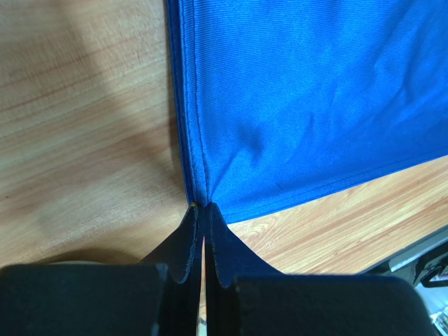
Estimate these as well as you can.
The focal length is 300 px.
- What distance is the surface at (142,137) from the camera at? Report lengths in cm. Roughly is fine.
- roughly 12cm
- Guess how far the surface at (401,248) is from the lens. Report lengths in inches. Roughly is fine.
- roughly 14in
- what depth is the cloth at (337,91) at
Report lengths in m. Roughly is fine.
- roughly 0.15m
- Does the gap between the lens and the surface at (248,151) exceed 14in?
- no
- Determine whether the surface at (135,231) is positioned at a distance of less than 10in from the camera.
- yes
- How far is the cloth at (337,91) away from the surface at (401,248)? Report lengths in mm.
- roughly 276mm
